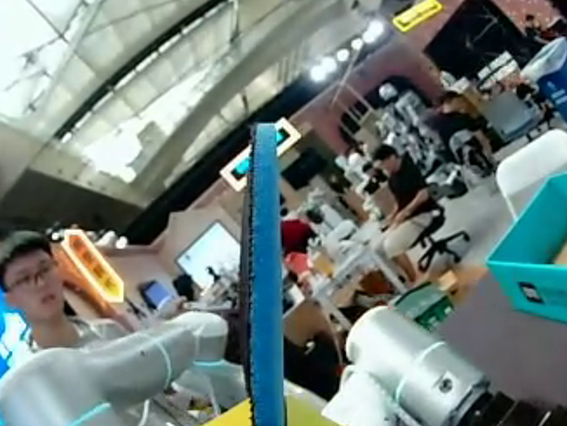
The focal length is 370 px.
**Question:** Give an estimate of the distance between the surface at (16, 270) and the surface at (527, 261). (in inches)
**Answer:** From the surface at (16, 270) to the surface at (527, 261) it is 48.2 inches.

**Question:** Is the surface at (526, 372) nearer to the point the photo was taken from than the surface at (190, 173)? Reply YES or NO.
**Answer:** YES.

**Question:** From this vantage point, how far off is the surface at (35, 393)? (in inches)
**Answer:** Along the camera's viewing axis, the surface at (35, 393) is 10.8 inches out.

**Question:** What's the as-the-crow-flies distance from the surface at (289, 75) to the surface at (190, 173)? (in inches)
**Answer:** Straight-line distance, the surface at (289, 75) to the surface at (190, 173): 114.0 inches.

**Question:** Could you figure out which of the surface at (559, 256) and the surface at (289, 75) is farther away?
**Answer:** From the camera's viewpoint, the farther of the surface at (559, 256) and the surface at (289, 75) is the surface at (289, 75).

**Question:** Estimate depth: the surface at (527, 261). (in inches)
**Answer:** The depth of the surface at (527, 261) is 26.4 inches.

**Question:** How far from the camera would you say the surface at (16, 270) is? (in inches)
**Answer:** The surface at (16, 270) is at a depth of 29.6 inches.

